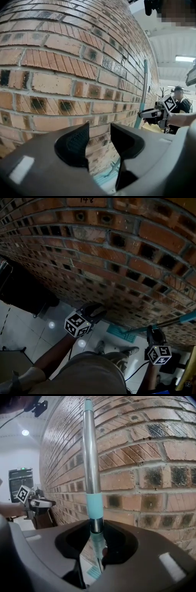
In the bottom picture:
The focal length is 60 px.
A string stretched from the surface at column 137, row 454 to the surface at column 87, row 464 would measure 13 centimeters.
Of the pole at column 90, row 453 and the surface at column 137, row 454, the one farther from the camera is the surface at column 137, row 454.
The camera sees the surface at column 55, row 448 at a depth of 39 centimeters.
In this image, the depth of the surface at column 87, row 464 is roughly 8 centimeters.
